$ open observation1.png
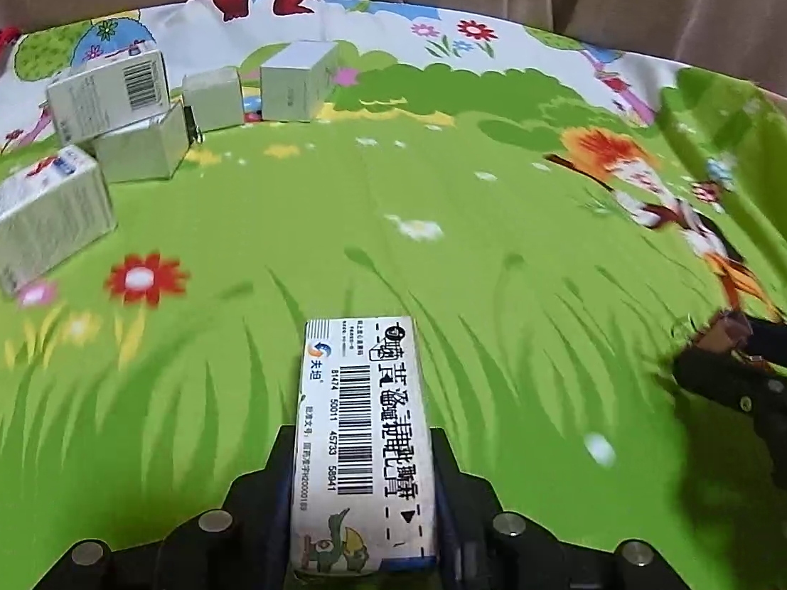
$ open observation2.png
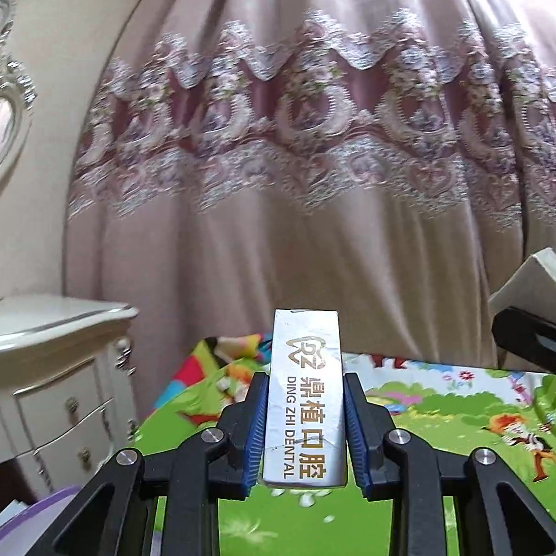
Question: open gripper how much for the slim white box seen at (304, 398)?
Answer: ~30 millimeters.

